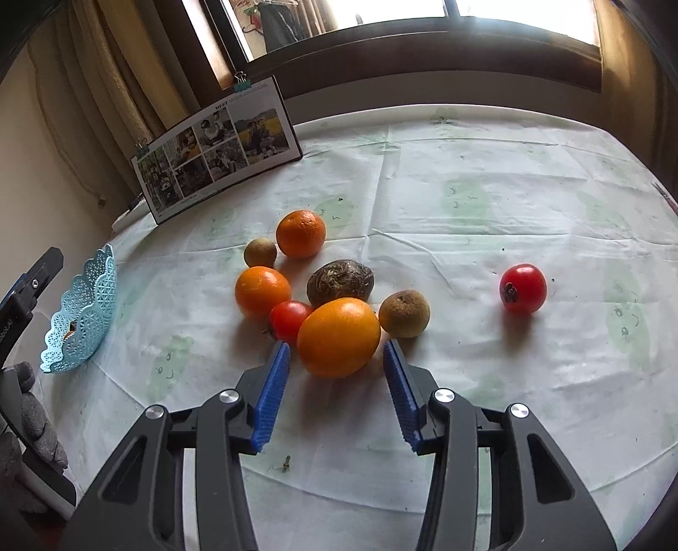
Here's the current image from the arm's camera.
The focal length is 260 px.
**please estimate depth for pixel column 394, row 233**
19.1 cm.

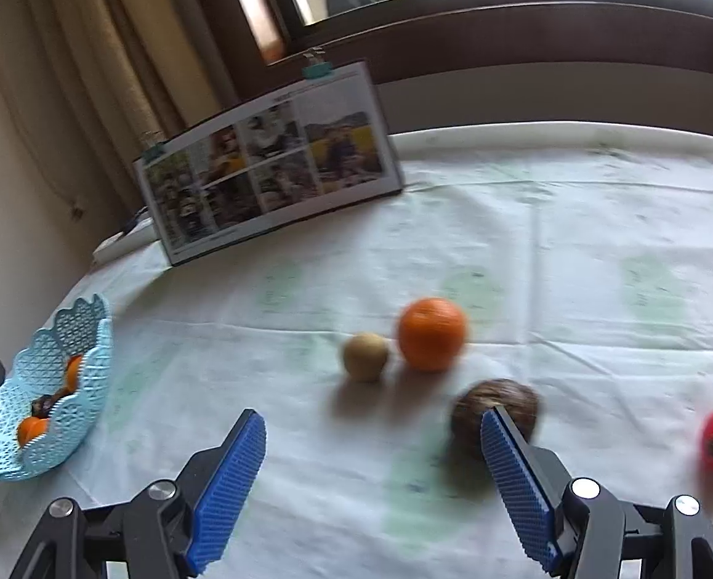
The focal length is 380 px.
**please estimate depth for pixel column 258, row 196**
38.4 cm.

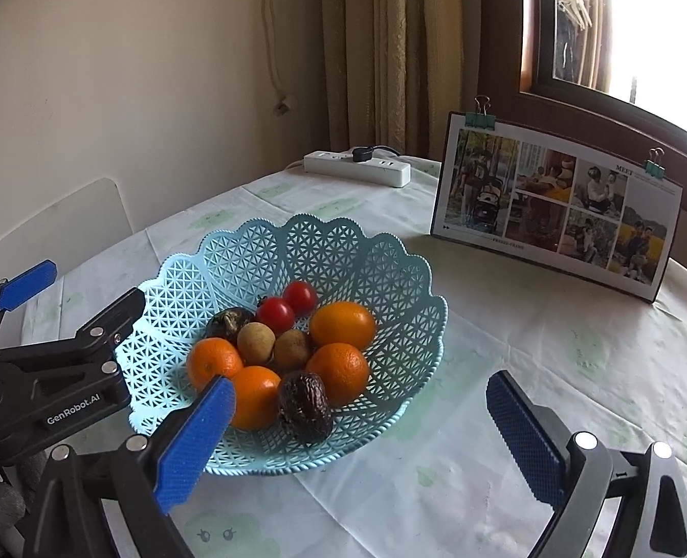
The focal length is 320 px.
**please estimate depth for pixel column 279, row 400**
14.0 cm.

